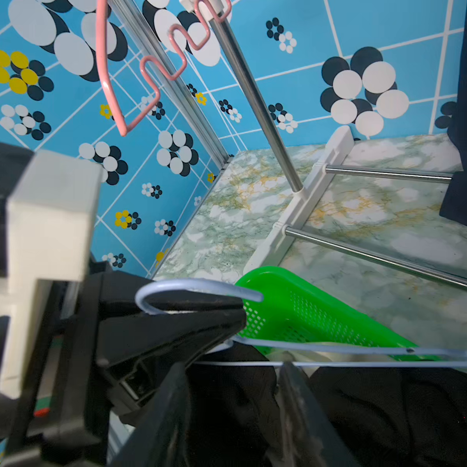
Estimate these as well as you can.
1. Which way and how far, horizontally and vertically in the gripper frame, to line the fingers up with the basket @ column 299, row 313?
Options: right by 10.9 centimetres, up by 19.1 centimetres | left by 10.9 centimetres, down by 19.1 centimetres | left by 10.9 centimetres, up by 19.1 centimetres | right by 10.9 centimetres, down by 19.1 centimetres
right by 10.9 centimetres, down by 19.1 centimetres
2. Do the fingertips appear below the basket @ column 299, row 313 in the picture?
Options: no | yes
yes
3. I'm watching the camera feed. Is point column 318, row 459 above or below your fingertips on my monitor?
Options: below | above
below
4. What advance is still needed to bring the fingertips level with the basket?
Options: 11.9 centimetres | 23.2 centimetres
23.2 centimetres
